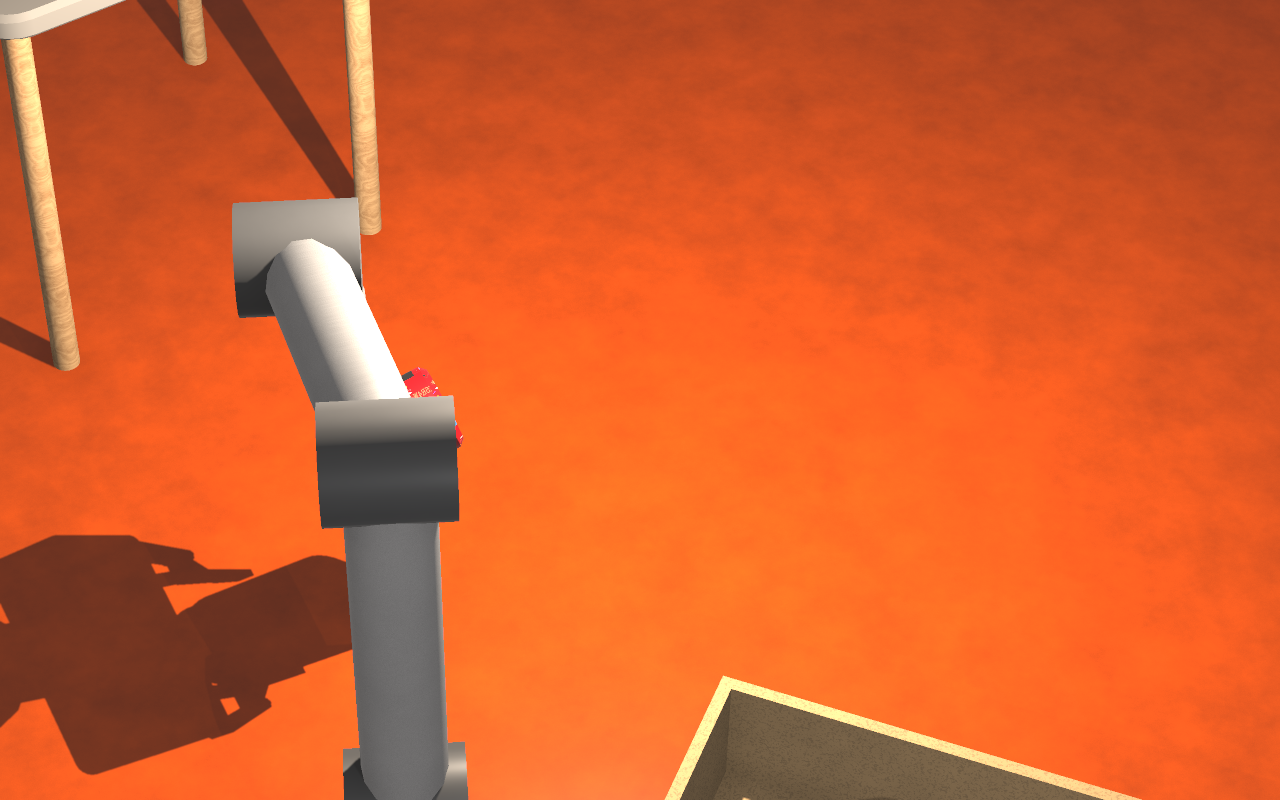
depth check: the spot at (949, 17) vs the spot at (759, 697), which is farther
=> The spot at (949, 17).
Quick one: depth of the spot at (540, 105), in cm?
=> 343 centimetres.
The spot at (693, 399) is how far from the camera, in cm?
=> 308 centimetres.
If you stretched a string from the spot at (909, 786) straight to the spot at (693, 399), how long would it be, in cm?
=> 59 centimetres.
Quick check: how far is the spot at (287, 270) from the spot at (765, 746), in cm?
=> 65 centimetres.
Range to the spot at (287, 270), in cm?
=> 239 centimetres.
